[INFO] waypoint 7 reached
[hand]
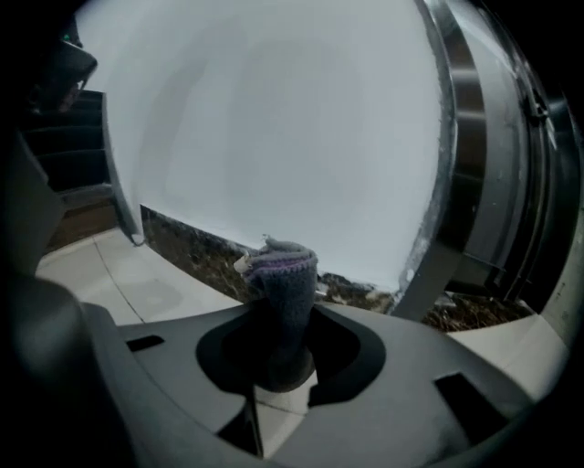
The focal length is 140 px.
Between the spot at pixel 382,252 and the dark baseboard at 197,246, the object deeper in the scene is the dark baseboard at 197,246.
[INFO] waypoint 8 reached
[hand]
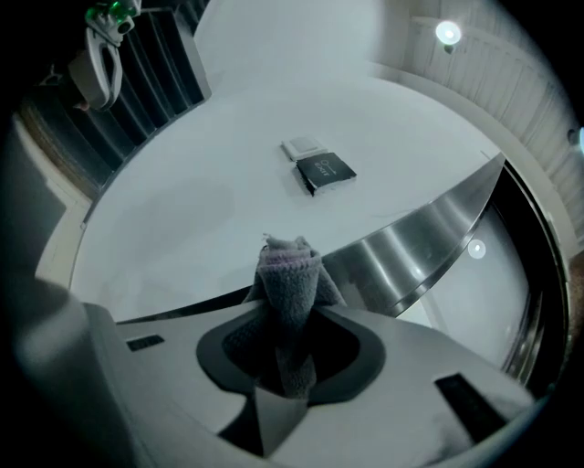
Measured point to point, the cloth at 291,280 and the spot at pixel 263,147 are 343 millimeters apart.
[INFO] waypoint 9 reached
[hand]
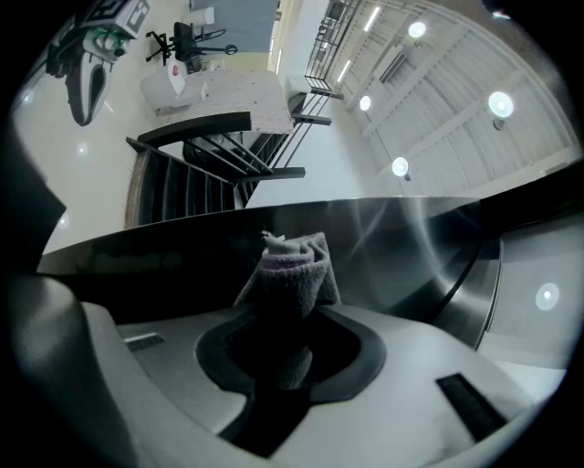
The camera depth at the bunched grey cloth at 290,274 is 78 millimeters.
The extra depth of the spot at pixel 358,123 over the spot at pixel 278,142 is 1390 millimeters.
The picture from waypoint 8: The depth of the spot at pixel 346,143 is 296 millimeters.
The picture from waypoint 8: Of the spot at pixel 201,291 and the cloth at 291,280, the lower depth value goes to the cloth at 291,280.
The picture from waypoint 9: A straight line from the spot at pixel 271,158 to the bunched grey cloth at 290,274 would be 3116 millimeters long.
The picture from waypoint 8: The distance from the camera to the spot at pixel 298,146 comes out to 294 millimeters.
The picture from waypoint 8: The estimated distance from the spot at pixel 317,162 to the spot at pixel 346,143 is 126 millimeters.
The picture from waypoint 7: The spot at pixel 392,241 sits 170 millimeters from the camera.
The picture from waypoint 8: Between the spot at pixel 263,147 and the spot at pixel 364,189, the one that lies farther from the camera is the spot at pixel 263,147.
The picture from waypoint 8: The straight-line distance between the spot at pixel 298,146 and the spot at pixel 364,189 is 184 millimeters.
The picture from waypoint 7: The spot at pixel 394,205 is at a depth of 159 millimeters.
